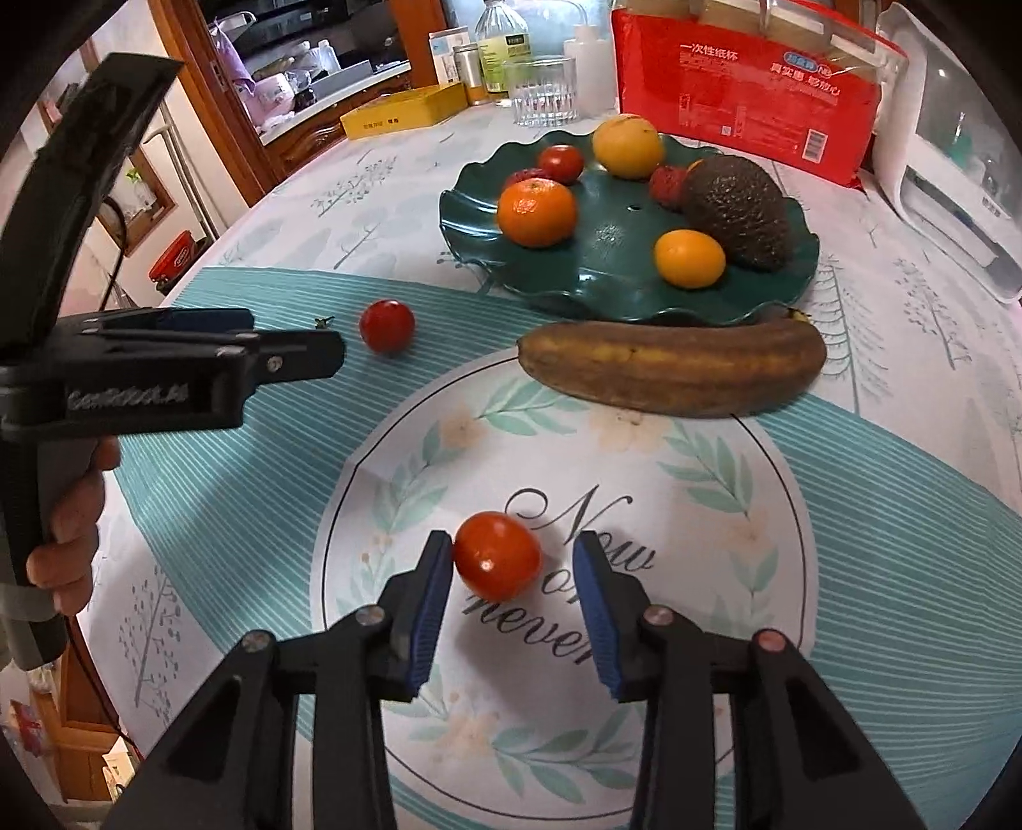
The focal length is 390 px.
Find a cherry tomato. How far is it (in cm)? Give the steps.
Pixel: (497, 554)
Edges: (462, 522), (528, 588)
Size in pixels = sqrt((528 - 462)^2 + (588 - 522)^2) = 93 px
Physical size: about 3.0 cm
Distance = focal length * physical size / size in pixels = 390 * 3.0 / 93 = 12.6 cm
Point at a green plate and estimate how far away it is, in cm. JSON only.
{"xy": [614, 281], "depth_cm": 18.3}
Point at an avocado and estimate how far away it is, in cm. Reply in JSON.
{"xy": [735, 211], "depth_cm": 14.9}
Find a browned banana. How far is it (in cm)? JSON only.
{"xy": [671, 368], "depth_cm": 12.7}
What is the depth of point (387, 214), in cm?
26.9
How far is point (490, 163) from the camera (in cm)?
24.2
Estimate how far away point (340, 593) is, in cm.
13.8
